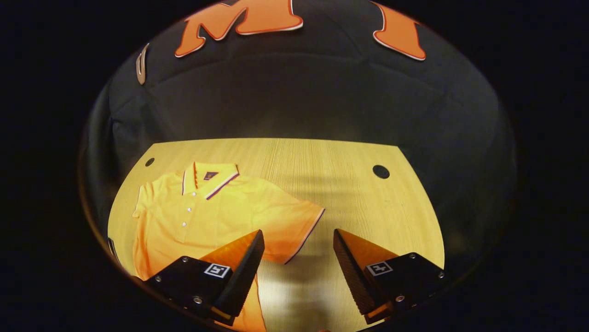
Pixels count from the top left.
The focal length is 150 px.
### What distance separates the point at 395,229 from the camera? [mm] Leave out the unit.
223

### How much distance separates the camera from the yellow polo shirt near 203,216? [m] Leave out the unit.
0.248

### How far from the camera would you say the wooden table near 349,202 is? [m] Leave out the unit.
0.283

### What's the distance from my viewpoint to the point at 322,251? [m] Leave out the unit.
0.213

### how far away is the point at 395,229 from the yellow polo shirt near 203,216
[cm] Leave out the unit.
39.4

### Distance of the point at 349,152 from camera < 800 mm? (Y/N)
Y

